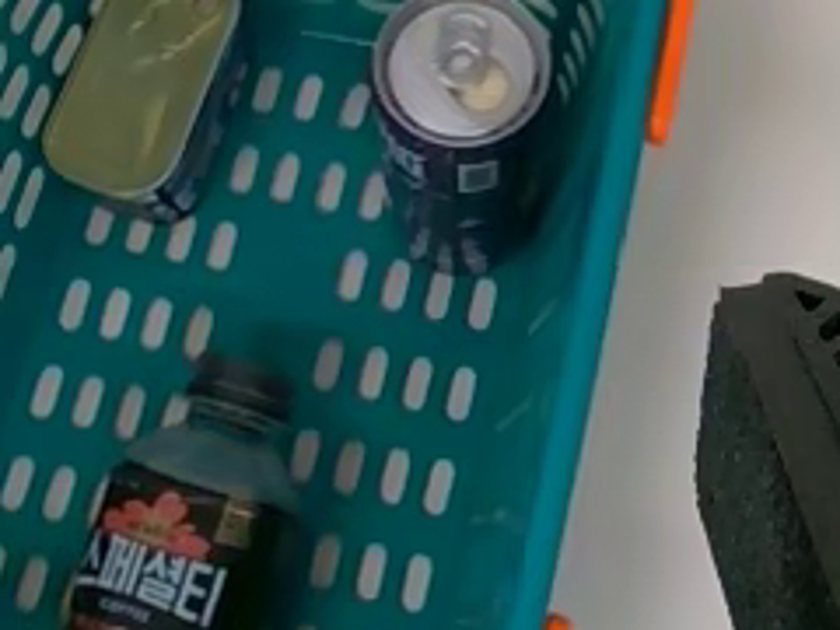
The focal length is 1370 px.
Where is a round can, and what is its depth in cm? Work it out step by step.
Position in the image: (456, 68)
Edges: (383, 127), (533, 127)
Size in pixels = 533 - 383 = 150 px
Actual size ~ 4.7 cm
Depth = focal length * actual size / size in pixels = 1370 * 4.7 / 150 = 42.9 cm
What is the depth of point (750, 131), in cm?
42.4
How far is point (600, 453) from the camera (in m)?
0.397
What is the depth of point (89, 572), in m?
0.468
